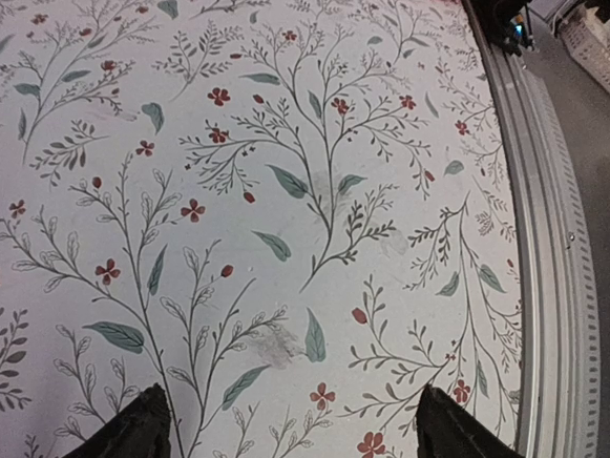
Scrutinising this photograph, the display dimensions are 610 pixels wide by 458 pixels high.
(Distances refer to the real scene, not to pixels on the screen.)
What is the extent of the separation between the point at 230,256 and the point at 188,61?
0.524ft

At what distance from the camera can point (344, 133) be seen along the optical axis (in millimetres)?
264

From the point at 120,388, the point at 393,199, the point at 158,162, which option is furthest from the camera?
the point at 393,199

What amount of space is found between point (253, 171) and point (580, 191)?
0.40m

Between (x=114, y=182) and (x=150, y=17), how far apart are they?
168mm

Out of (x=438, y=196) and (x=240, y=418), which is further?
(x=438, y=196)

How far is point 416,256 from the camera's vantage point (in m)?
0.24

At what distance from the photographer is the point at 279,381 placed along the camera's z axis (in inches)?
7.29

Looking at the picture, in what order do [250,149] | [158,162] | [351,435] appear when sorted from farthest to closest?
[250,149] → [158,162] → [351,435]

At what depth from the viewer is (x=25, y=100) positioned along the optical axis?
0.637ft

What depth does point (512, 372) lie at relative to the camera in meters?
0.23

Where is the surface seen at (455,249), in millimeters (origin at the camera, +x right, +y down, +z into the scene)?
(114, 16, 257)

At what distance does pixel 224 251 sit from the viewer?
203 millimetres

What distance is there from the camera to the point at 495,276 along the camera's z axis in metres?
0.26

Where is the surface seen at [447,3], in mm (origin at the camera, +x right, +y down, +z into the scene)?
(216, -335, 435)

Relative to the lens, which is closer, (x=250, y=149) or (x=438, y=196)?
(x=250, y=149)

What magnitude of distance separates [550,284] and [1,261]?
42.7cm

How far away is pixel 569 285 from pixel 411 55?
0.943 ft

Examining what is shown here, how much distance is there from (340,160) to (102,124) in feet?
0.56

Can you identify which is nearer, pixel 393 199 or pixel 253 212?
pixel 253 212

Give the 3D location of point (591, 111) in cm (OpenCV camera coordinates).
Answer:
(52.5, -21.2, 48.6)

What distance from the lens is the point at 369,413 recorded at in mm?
193

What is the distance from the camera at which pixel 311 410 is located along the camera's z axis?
0.605 ft
